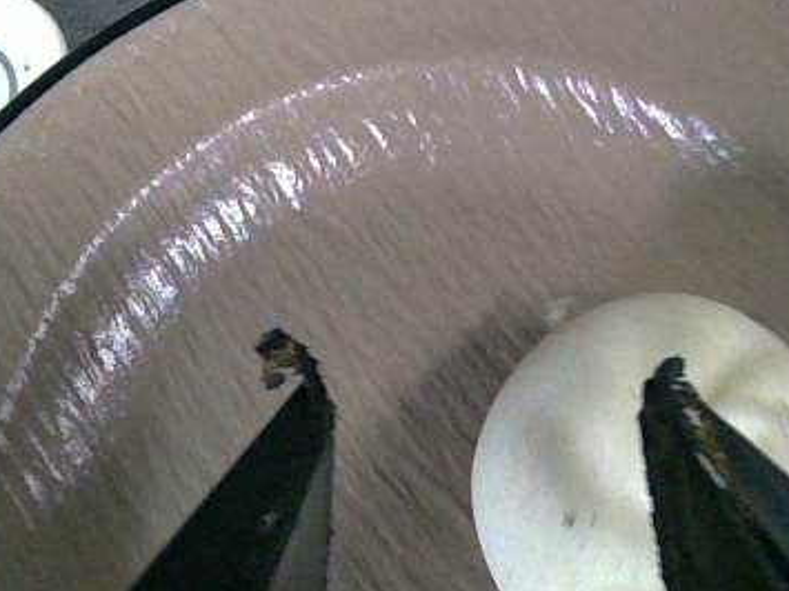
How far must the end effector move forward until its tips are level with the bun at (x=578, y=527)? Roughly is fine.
0.01m.

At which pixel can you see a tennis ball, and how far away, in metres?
Not found.

